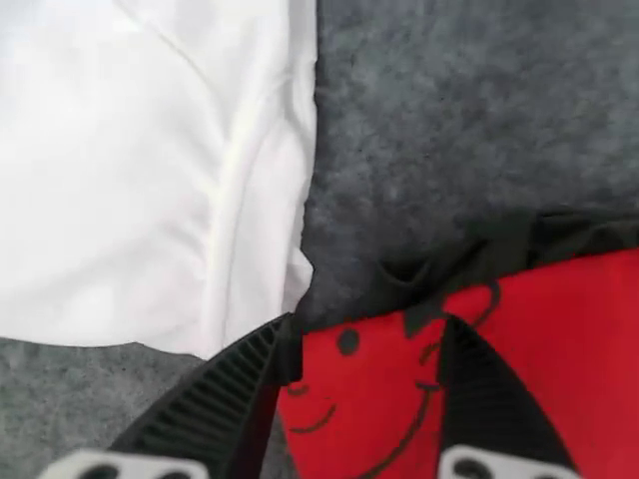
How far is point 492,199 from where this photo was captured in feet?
0.567

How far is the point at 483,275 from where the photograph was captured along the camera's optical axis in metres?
0.151

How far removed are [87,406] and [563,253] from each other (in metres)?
0.183

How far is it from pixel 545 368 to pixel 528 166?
0.243ft

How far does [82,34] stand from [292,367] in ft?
0.411

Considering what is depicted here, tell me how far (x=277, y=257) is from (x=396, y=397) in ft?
0.215

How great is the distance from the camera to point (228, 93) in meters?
0.154

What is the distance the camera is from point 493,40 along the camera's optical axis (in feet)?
0.522

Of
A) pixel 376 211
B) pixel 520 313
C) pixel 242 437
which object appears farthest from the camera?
pixel 376 211

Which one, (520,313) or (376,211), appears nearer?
(520,313)

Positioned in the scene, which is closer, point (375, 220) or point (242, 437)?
point (242, 437)

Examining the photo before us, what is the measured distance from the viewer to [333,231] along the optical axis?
0.555 feet

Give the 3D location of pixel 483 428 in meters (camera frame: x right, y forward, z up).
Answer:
(0.028, 0.082, -0.034)

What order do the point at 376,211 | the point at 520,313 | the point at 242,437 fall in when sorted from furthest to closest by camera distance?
the point at 376,211 → the point at 520,313 → the point at 242,437

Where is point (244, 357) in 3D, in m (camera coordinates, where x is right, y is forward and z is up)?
(-0.020, 0.106, -0.028)

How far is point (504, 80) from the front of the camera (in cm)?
16.3

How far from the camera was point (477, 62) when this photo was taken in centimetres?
16.0

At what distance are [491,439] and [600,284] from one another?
8.8cm

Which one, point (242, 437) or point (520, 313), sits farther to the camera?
point (520, 313)

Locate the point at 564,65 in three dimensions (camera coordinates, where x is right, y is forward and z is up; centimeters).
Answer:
(8.6, 16.4, 6.3)

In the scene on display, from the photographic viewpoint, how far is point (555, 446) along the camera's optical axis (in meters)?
0.078

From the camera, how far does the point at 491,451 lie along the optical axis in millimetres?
76

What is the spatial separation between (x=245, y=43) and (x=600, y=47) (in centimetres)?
12.8
